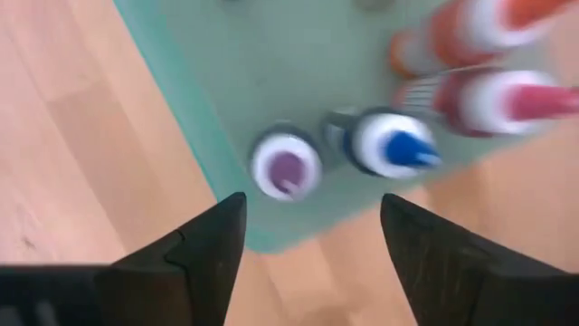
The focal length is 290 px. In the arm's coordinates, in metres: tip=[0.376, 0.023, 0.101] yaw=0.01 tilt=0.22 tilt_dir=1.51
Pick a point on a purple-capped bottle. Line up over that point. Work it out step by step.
Purple-capped bottle: at (285, 169)
Where the gripper would land: (299, 163)
Gap right in the image ≈ -0.011 m
Gap up in the image ≈ 0.011 m (measured parallel to the ground, though from here the point appears below the landing spot)
Image right, in the arm's axes = (cos(yaw), sin(yaw)) = (cos(0.01), sin(0.01)) = (1.000, 0.010)
Image up, in the arm's axes = (-sin(yaw), cos(yaw)) = (-0.010, 1.000)
Move = gap right × image right + gap up × image up = -0.011 × (1.000, 0.010) + 0.011 × (-0.010, 1.000) = (-0.011, 0.011) m
New position = tip + move = (0.376, 0.023) + (-0.011, 0.011) = (0.365, 0.034) m
Length of the move = √((-0.011)² + 0.011²) = 0.016 m
Lined up before the move (within 0.02 m)? 0.016 < 0.02, so yes
